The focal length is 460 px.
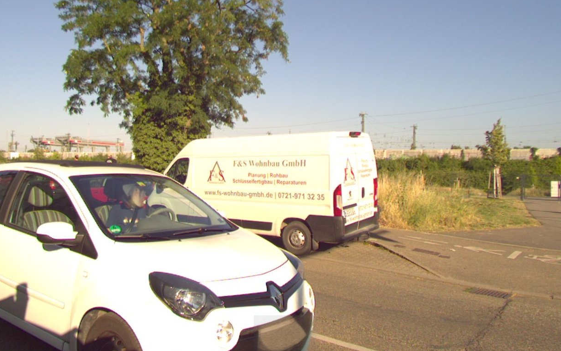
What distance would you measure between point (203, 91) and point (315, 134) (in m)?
13.5

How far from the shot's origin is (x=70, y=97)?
20.8m

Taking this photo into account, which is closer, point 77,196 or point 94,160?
point 94,160

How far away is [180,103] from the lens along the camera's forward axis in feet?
63.0

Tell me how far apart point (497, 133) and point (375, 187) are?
28.5 m

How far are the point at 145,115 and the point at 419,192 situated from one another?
12491mm

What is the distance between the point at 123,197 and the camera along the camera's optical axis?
4168 mm

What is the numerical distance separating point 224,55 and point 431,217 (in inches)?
431

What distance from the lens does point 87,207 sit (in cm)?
475

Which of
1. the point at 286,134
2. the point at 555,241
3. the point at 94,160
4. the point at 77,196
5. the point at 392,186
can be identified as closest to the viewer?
the point at 94,160

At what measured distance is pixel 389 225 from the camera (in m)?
13.2

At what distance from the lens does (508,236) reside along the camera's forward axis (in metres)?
12.8

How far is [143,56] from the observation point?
1963 cm

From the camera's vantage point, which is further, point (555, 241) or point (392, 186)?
point (392, 186)

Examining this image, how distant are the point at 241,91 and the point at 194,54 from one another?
110 inches

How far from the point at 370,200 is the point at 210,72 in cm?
1193

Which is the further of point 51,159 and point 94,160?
point 94,160

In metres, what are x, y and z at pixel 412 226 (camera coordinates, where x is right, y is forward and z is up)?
(3.53, 13.32, -1.32)

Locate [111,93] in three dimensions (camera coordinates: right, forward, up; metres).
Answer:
(-8.31, 21.47, 3.91)

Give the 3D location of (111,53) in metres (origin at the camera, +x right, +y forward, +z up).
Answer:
(-8.40, 21.60, 5.91)

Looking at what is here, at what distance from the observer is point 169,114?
21.1 metres

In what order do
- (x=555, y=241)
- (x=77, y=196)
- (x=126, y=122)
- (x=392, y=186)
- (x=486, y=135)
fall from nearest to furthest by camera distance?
(x=77, y=196) → (x=555, y=241) → (x=392, y=186) → (x=126, y=122) → (x=486, y=135)

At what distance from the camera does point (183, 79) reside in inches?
800
